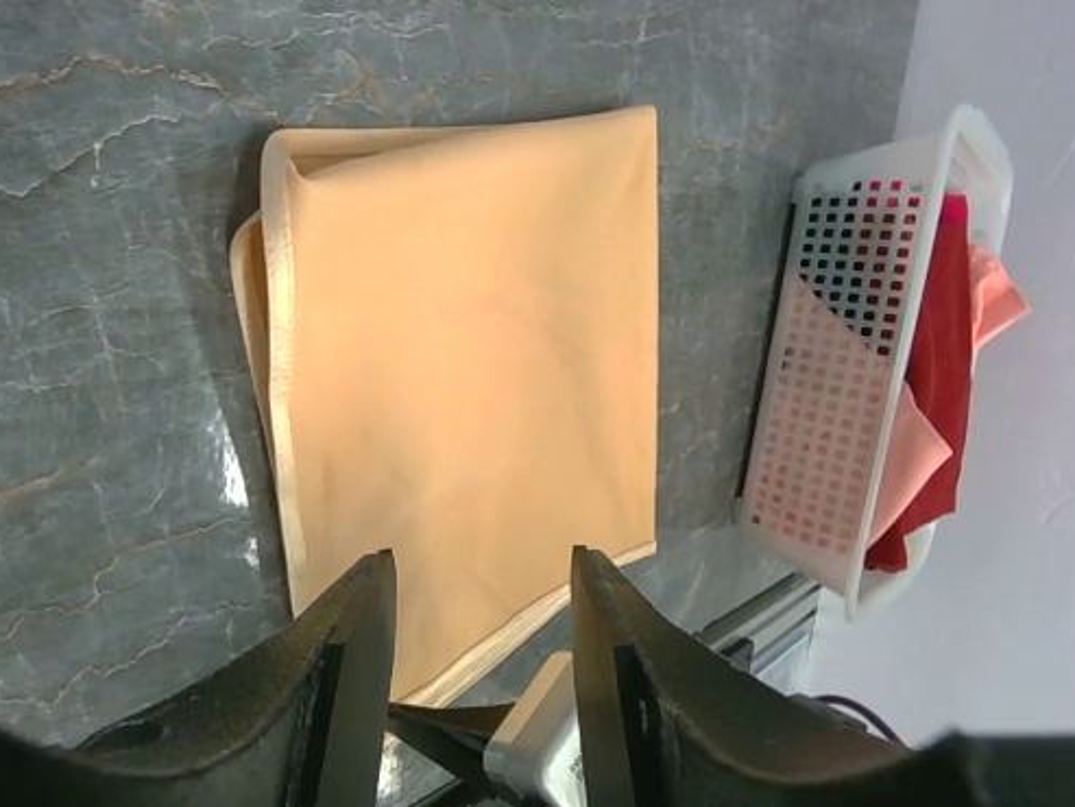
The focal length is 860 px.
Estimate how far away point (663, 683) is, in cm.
8.8
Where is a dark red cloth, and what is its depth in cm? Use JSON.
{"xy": [940, 356], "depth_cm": 64.7}
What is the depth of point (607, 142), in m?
0.393
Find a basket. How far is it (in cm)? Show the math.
Pixel: (866, 203)
Endpoints: (813, 575), (916, 137)
Size in pixels = √((916 − 813)² + (575 − 137)²) = 450 px
Real size ≈ 29.2 cm
Depth = focal length × real size / size in pixels = 860 × 29.2 / 450 = 55.8 cm
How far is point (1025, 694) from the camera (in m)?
0.797
